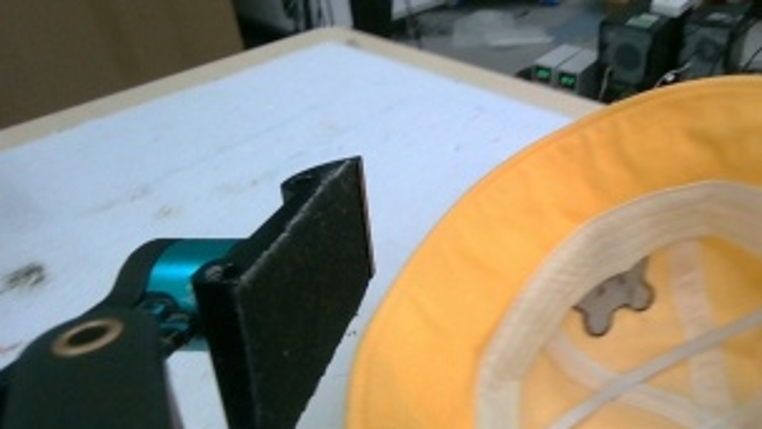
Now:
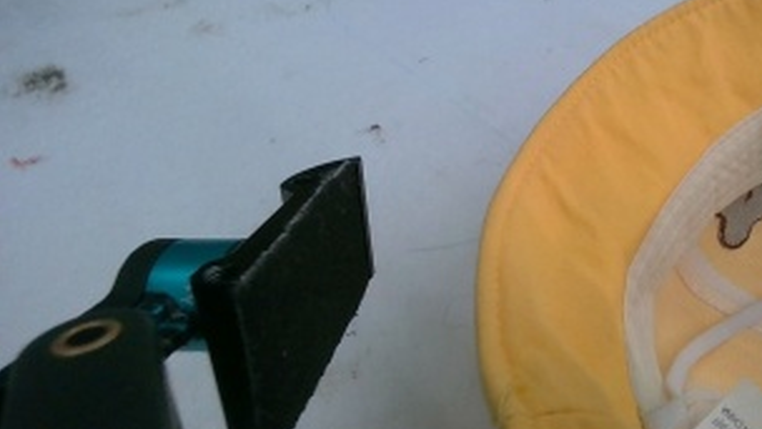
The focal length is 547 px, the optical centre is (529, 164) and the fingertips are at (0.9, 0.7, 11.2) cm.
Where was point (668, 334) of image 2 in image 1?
[541, 413]
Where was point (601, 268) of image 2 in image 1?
[452, 361]
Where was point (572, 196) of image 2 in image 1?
[431, 310]
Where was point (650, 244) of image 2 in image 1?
[500, 339]
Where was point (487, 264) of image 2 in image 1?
[358, 366]
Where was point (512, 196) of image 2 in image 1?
[385, 315]
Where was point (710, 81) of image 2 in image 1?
[540, 209]
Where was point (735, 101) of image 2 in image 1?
[562, 221]
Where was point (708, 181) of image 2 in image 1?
[548, 285]
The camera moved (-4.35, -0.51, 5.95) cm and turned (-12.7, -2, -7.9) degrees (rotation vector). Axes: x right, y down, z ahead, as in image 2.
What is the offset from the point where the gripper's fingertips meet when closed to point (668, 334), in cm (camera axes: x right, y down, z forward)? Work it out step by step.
Match in image 1: (541, 413)
Lens distortion: small
Corrected for the turn = (541, 413) rotated by (12.7, 2, 7.9) degrees = (535, 279)
Disparity in x = 535 - 668 = -133 px
Pixels from centre = 535 - 529 = 6 px
Depth = (focal length × move right - pixels from centre × move ahead) / disparity = (547 × (-4.35) - 6 × 5.95) / (-133) = (-2379.45 - 35.7) / (-133) = -2415.15 / (-133) = 18.2 cm
Right of the camera = (x - centre x) × depth / focal length = (668 - 529) × 18.2 / 547 = 4.6 cm
Down from the camera = (y - centre y) × depth / focal length = (334 - 164) × 18.2 / 547 = 5.7 cm
From the fingertips = (right, down, depth) - fingertips = (4.6, 5.7, 18.2) - (0.9, 0.7, 11.2) = (3.7, 5.0, 7.0) cm
If I closed now, would that point be between the fingertips? no
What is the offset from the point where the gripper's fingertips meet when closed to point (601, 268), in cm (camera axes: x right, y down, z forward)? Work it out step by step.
Match in image 1: (452, 361)
Lens distortion: small
Corrected for the turn = (452, 361) rotated by (12.7, 2, 7.9) degrees = (458, 222)
Disparity in x = 458 - 601 = -143 px
Pixels from centre = 458 - 529 = -71 px
Depth = (focal length × move right - pixels from centre × move ahead) / disparity = (547 × (-4.35) - (-71) × 5.95) / (-143) = (-2379.45 - (-422.45)) / (-143) = -1957 / (-143) = 13.7 cm
Right of the camera = (x - centre x) × depth / focal length = (601 - 529) × 13.7 / 547 = 1.8 cm
Down from the camera = (y - centre y) × depth / focal length = (268 - 164) × 13.7 / 547 = 2.6 cm
From the fingertips = (right, down, depth) - fingertips = (1.8, 2.6, 13.7) - (0.9, 0.7, 11.2) = (0.9, 1.9, 2.5) cm
If I closed now, would that point be between the fingertips? no
